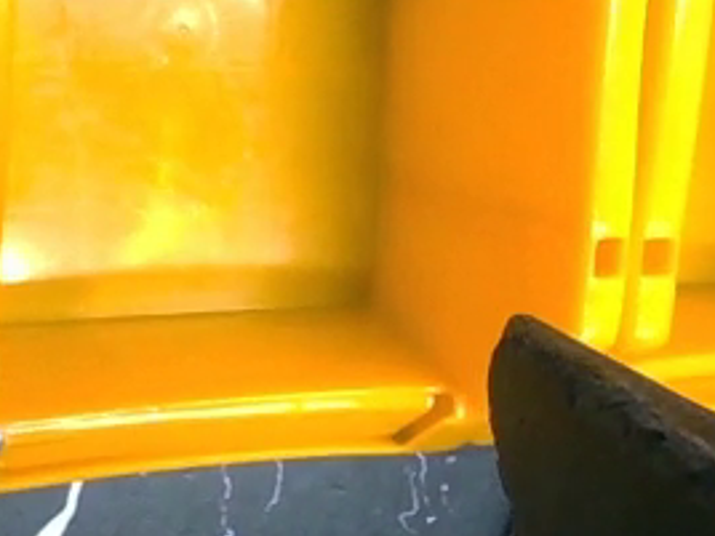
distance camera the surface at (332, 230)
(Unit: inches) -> Approximately 10.8 inches.
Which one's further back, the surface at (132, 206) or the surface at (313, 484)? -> The surface at (313, 484) is further away.
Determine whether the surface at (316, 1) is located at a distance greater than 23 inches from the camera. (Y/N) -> N
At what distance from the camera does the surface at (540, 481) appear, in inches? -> The surface at (540, 481) sits about 5.4 inches away.
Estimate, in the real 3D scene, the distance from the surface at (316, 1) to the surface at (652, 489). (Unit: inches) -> Approximately 6.8 inches.
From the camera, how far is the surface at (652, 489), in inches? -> Depth: 4.2 inches.
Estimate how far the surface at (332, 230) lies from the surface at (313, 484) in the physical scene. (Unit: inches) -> ~2.6 inches
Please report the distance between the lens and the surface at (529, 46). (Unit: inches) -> Somewhere near 8.7 inches.
